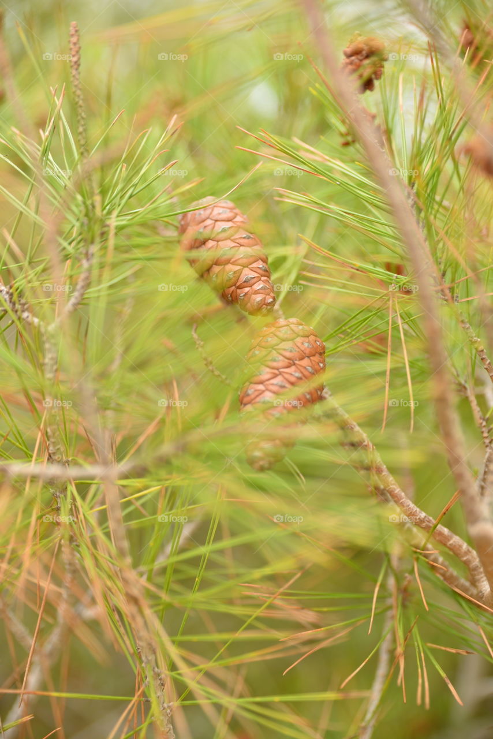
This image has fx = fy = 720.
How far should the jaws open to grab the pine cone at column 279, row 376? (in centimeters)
3.8 cm
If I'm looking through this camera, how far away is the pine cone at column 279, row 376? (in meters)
0.382 m
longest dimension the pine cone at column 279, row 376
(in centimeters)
8.3 cm
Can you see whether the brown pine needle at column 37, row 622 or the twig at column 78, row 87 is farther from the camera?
the brown pine needle
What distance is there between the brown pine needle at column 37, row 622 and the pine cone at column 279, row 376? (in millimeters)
200 mm
